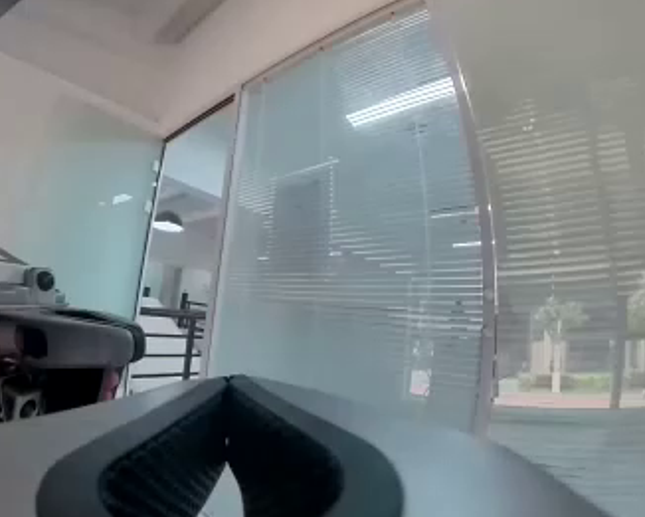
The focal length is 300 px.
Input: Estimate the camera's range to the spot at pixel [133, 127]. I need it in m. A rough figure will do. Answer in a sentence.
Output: Along the camera's viewing axis, the spot at pixel [133, 127] is 1.65 m out.
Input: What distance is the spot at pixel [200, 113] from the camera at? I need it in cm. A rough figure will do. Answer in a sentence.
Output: In camera coordinates, the spot at pixel [200, 113] has a depth of 171 cm.
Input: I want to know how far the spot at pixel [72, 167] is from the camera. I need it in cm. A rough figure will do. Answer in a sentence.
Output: The distance from the camera to the spot at pixel [72, 167] is 131 cm.
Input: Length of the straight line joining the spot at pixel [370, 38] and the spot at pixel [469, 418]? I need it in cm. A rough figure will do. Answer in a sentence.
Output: As the crow flies, the spot at pixel [370, 38] to the spot at pixel [469, 418] is 138 cm.
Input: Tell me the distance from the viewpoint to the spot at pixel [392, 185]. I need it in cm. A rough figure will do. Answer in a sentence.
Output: In this image, the depth of the spot at pixel [392, 185] is roughly 99 cm.
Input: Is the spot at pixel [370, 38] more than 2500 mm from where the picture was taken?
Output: No.
